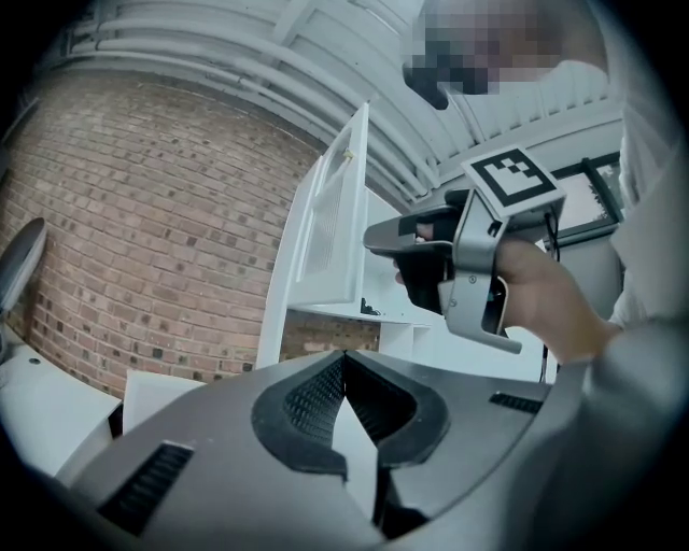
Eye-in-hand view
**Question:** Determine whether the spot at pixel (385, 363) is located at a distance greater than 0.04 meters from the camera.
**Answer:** yes

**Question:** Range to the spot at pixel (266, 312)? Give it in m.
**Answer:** Roughly 0.590 meters.

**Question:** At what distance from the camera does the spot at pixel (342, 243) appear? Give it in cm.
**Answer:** Depth: 26.2 centimeters.

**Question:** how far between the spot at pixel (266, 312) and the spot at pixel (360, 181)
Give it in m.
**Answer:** ~0.563 meters

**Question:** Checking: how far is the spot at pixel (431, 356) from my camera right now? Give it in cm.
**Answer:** The camera is 92.4 centimeters from the spot at pixel (431, 356).

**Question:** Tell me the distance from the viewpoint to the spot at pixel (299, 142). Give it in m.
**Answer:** 0.966 meters.

